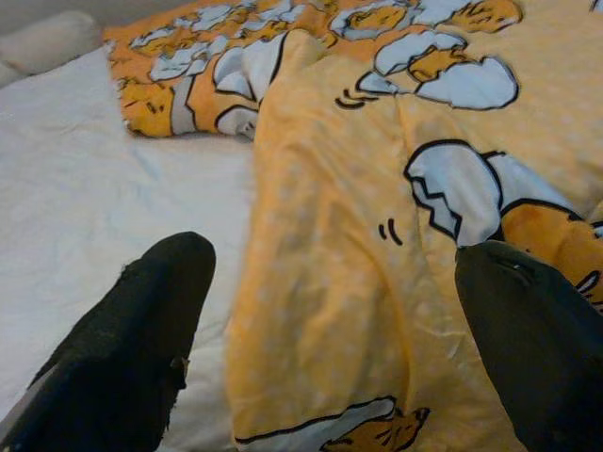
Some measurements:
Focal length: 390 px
In the real scene, point [567, 106] and the fabric @ [350, 282] are separated by 12.3 inches, point to point.
Looking through the camera, the fabric @ [350, 282] is about 13.3 inches away.
Taking depth into account, point [293, 176] and point [490, 303] are 11.0 inches apart.
By my estimate, point [567, 106] is 16.4 inches from the camera.
